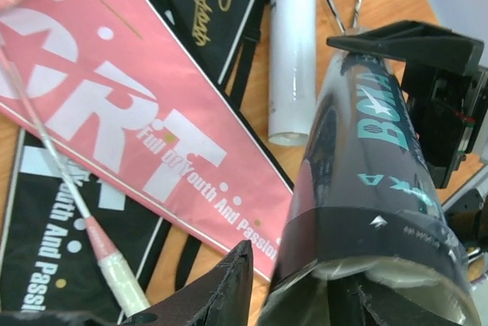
If you removed whichever of the pink racket at x=111, y=256 or the white tube at x=292, y=69 is further left in the image, which would remain? Answer in JSON.
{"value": "the white tube"}

In a pixel editor, which arrow, right or left, would you hold to drag a marker placed on the pink racket at x=111, y=256 over to the white tube at x=292, y=69? Answer in JSON.
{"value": "right"}

